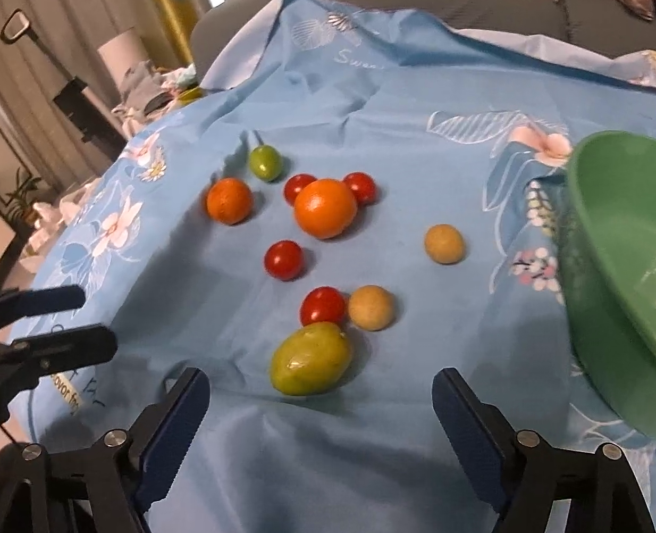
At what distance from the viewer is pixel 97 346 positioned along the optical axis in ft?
0.388

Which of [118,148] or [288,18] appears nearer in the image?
[288,18]

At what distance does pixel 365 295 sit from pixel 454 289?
59mm

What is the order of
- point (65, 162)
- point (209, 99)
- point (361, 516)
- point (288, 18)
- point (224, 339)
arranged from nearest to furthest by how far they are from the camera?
1. point (361, 516)
2. point (224, 339)
3. point (288, 18)
4. point (209, 99)
5. point (65, 162)

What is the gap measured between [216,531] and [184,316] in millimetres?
155

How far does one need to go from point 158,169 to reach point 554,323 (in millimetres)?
467

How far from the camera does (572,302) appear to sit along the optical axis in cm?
13.0

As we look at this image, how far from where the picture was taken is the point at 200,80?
0.635m

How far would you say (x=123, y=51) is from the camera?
2.621ft

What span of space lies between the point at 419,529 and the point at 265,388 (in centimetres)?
11.6

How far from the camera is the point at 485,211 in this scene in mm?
230

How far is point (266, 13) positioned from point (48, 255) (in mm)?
562

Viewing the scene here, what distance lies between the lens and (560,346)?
123 mm

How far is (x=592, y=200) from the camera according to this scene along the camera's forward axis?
6.65 inches

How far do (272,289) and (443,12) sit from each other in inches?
20.78

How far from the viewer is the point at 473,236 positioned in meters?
0.218

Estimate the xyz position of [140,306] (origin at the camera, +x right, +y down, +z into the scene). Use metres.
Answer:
(-0.143, 0.029, 0.219)

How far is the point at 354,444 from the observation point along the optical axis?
0.435ft

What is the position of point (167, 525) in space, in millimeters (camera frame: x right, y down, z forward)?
(-91, 147, 126)

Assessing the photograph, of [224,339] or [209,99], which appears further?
[209,99]

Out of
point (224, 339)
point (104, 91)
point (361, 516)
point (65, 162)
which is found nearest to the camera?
point (361, 516)

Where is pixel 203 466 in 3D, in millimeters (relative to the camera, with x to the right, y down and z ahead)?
(-62, 99, 133)

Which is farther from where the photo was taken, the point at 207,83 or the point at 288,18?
the point at 207,83
